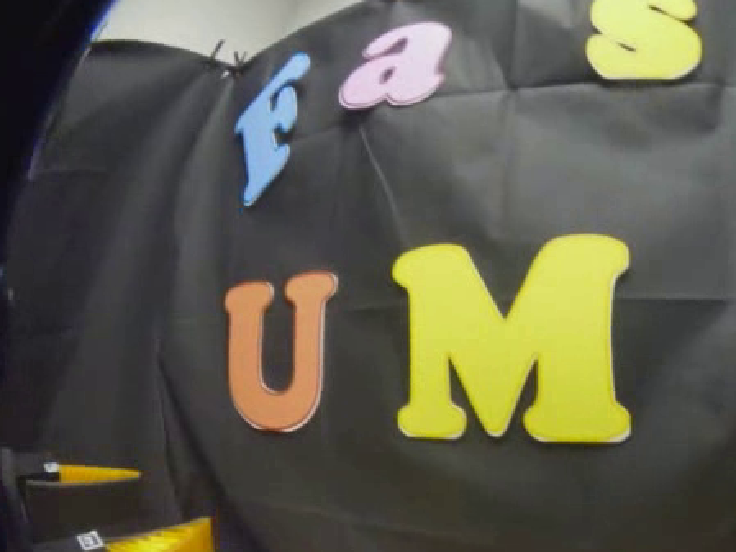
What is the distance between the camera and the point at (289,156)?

1.089m.

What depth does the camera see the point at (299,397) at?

0.947m.

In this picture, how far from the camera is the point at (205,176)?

1.248m.

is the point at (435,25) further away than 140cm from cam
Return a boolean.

False

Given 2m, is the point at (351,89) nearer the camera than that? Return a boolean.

True

